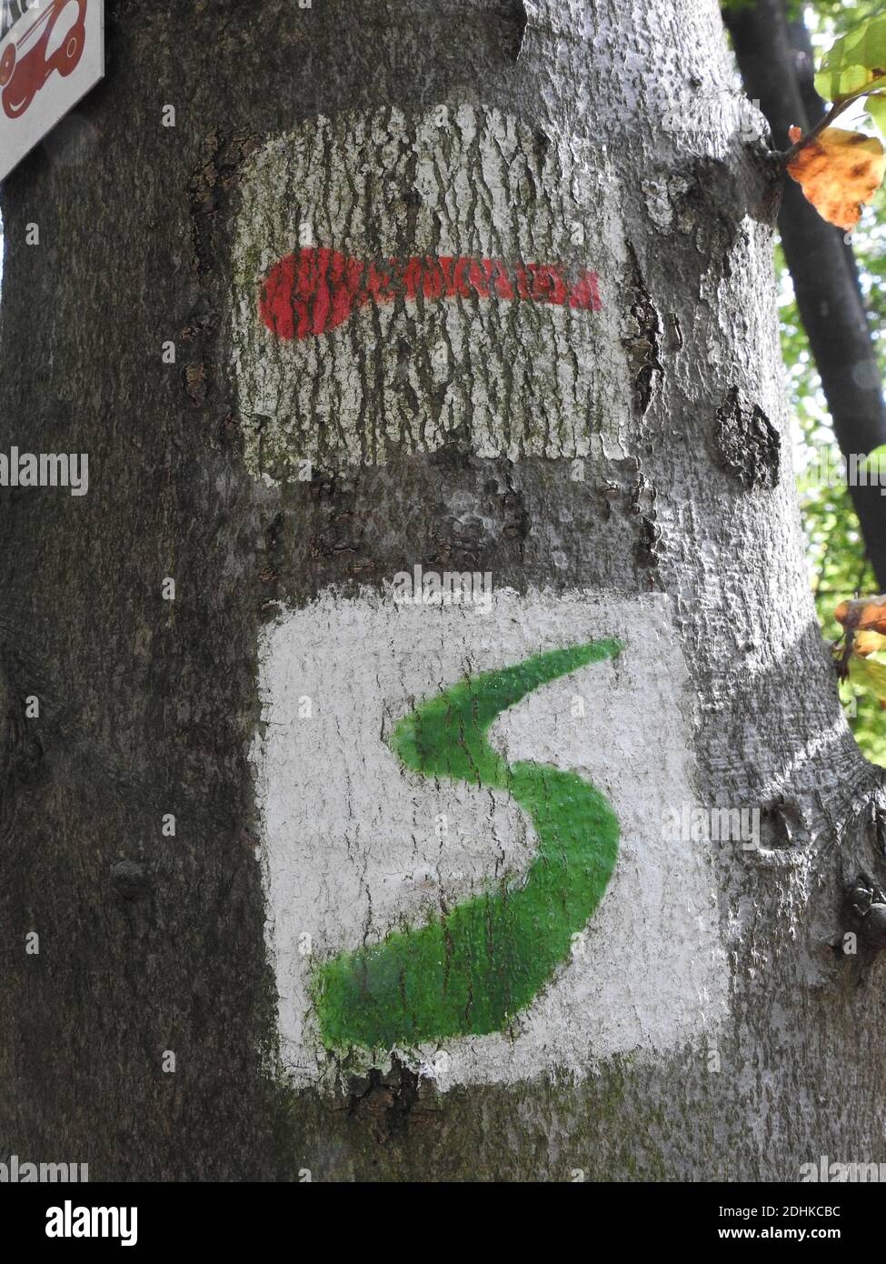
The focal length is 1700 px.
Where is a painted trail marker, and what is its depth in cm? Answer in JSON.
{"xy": [482, 835], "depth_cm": 38.1}
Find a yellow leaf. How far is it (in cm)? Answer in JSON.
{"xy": [838, 172], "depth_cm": 48.2}
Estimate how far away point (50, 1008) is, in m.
0.41
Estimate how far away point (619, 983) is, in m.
0.38
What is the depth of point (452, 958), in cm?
37.9
